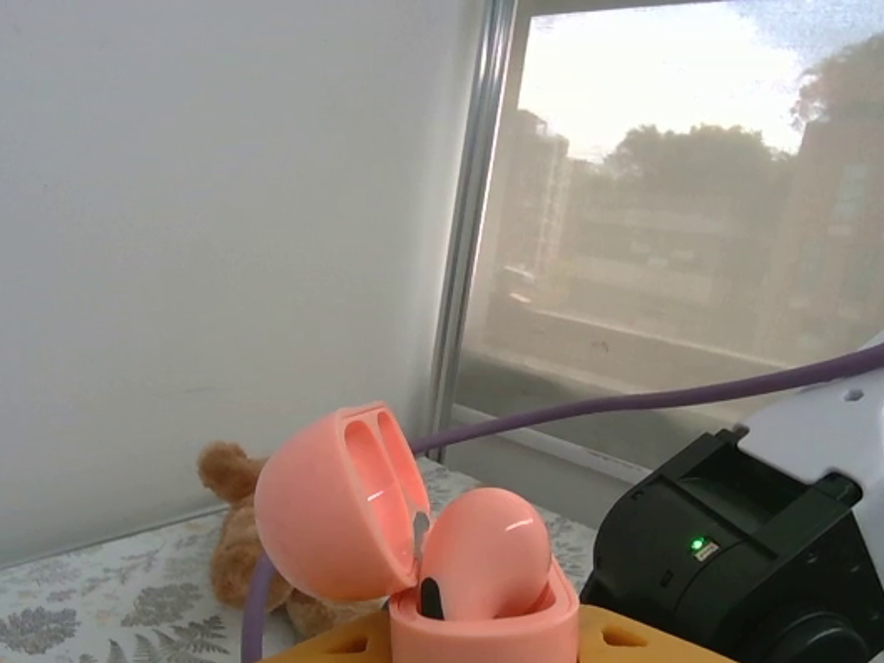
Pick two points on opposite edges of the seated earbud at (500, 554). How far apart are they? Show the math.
Actual size ~ 1.4 cm
Endpoints: (421, 554), (550, 554)
Size in pixels = 550 - 421 = 129 px
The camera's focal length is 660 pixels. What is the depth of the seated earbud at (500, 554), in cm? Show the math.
Depth = focal length * actual size / size in pixels = 660 * 1.4 / 129 = 7.2 cm
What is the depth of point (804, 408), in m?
0.226
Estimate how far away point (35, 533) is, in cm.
64.4
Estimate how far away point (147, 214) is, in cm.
64.8
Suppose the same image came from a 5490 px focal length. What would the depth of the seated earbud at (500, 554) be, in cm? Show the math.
Depth = focal length * actual size / size in pixels = 5490 * 1.4 / 129 = 59.6 cm
